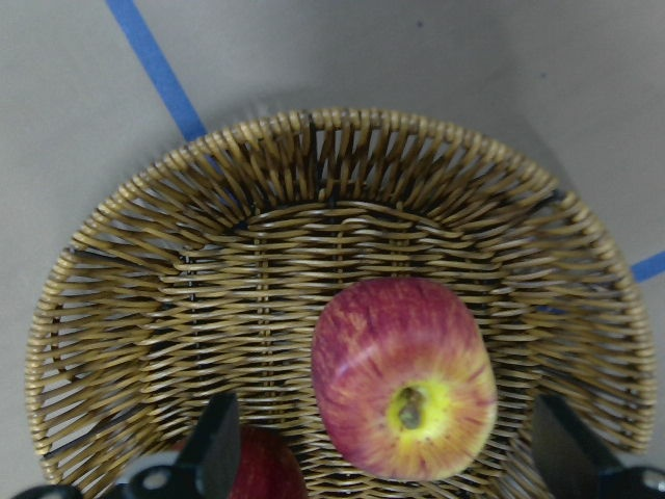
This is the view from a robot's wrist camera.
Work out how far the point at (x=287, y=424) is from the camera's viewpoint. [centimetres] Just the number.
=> 22.2
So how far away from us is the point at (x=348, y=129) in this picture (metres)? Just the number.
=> 0.160
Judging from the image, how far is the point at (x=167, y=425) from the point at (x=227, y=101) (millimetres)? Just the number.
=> 145
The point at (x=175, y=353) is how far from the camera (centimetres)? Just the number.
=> 21.0
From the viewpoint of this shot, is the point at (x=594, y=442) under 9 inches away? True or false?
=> True
